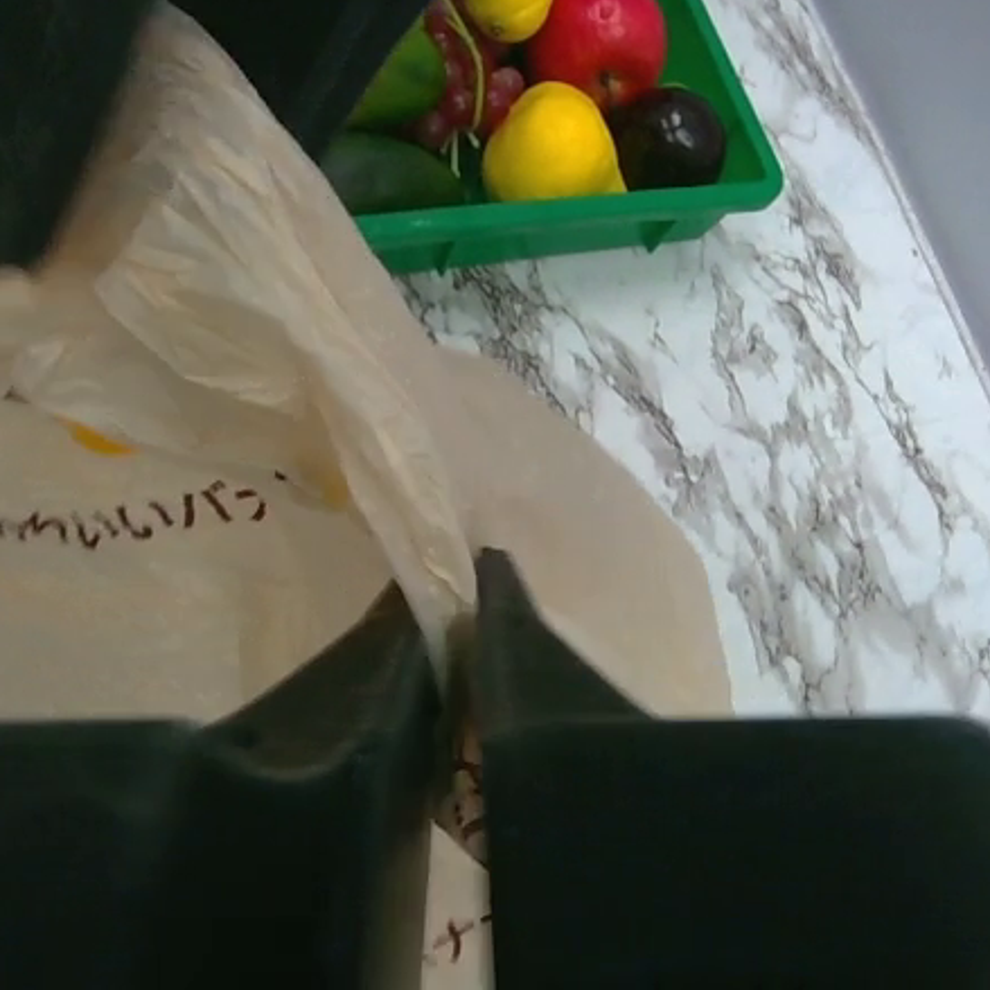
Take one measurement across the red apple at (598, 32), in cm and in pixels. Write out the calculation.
True span ≈ 6.6 cm
Edge pixels: (551, 13), (663, 60)
Apparent span = √((663 − 551)² + (60 − 13)²) = 121 px
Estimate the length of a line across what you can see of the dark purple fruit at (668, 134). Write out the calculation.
True span ≈ 5.2 cm
Edge pixels: (659, 88), (678, 185)
Apparent span = √((678 − 659)² + (185 − 88)²) = 99 px
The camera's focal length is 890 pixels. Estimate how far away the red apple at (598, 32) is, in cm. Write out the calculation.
Distance from the camera = focal length × true span ÷ apparent span = 890 × 6.6 ÷ 121 = 48.5 cm
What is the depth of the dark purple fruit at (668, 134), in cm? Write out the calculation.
Distance from the camera = focal length × true span ÷ apparent span = 890 × 5.2 ÷ 99 = 46.7 cm
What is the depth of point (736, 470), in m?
0.468
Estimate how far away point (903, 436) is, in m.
0.515
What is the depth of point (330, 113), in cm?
11.0
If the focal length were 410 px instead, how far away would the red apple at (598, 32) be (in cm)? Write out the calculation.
Distance from the camera = focal length × true span ÷ apparent span = 410 × 6.6 ÷ 121 = 22.4 cm
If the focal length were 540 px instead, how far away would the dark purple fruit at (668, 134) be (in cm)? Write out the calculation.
Distance from the camera = focal length × true span ÷ apparent span = 540 × 5.2 ÷ 99 = 28.4 cm
